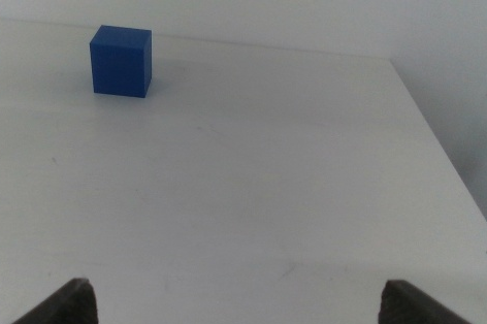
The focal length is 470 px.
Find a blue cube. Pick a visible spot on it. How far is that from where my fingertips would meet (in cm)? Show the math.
Where the fingertips would meet: pixel (237, 313), depth ≈ 11.9 cm
Blue cube: pixel (120, 44), depth ≈ 44.1 cm
Ahead = object depth - fingertip depth = 44.1 - 11.9 = 32.2 cm
Right of the fingertips ≈ -9.1 cm
Down from the fingertips ≈ -16.7 cm
Straight-line distance = √(ahead² + right² + down²) = √(32.2² + (-9.1)² + (-16.7)²) = 37.4 cm
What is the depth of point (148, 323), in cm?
26.7
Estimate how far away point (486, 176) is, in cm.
58.6
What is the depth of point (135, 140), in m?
0.414
